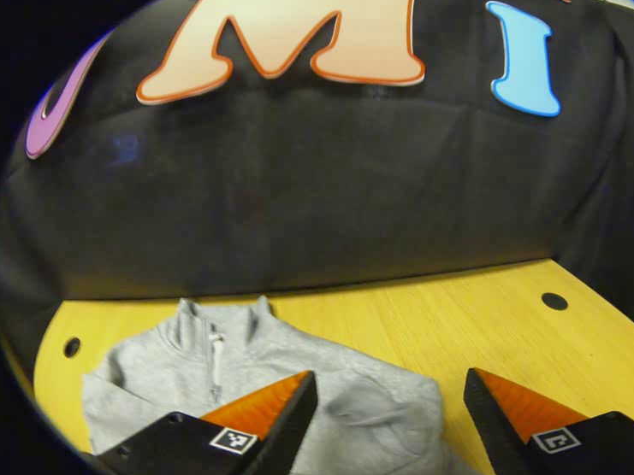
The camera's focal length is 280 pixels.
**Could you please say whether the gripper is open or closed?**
The gripper is open.

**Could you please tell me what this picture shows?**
A robot gripper with orange and black fingers is held over a grey zip-up garment lying on a light wooden table, with a black backdrop behind it.

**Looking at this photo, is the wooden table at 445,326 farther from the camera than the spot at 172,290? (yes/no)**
no

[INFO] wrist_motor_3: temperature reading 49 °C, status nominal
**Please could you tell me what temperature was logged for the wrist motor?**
The logged temperature was 49 °C.

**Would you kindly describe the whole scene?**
A grey garment with a zip and a collar lies on a yellowish wooden table, with two black and orange gripper fingers in the foreground. Behind the table is a black cloth-like backdrop with large colourful letters on it, partly cut off by the top of the view.

